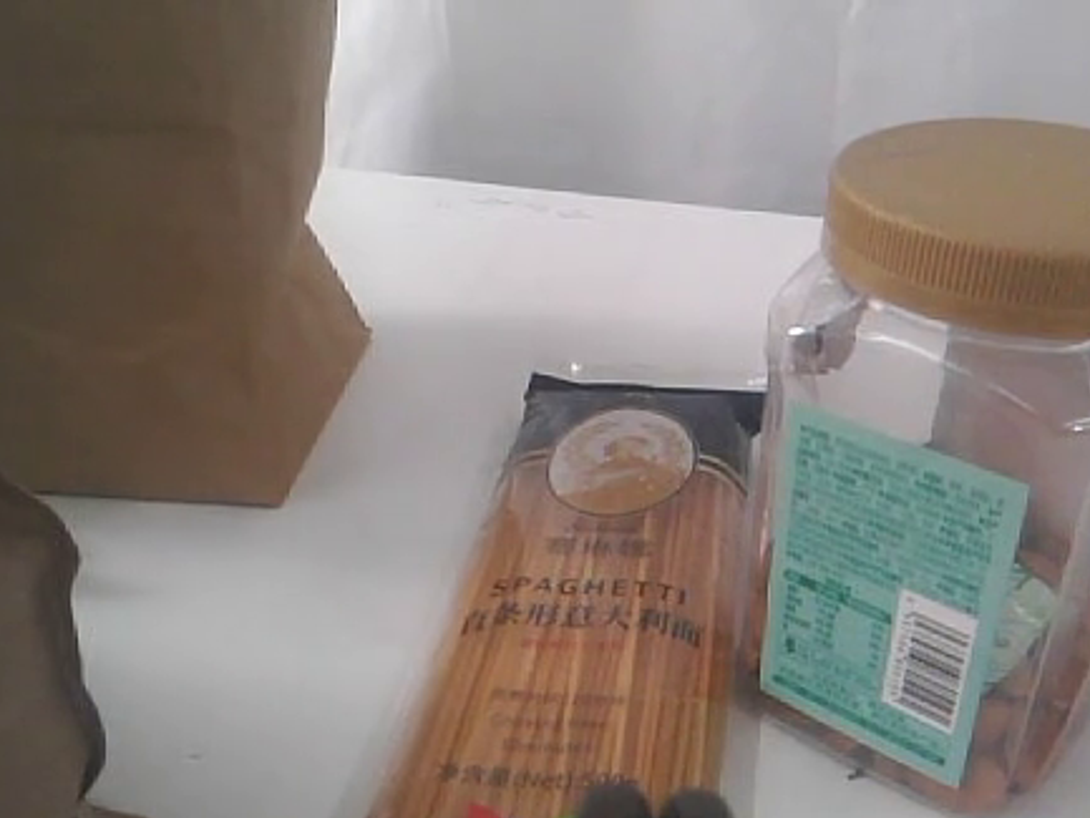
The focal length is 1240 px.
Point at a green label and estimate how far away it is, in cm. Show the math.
Position in the image: (897, 534)
Edges: (773, 568), (1000, 626)
Apparent size = sqrt((1000 - 773)^2 + (626 - 568)^2) = 234 px
Actual size ≈ 6.4 cm
Distance from the camera = focal length * actual size / apparent size = 1240 * 6.4 / 234 = 33.9 cm
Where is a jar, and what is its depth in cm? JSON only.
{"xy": [998, 341], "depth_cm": 27.1}
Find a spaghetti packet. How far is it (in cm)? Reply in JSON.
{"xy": [585, 660], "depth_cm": 35.1}
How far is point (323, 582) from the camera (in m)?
0.425
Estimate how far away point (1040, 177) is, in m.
0.292
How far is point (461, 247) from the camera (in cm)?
67.6
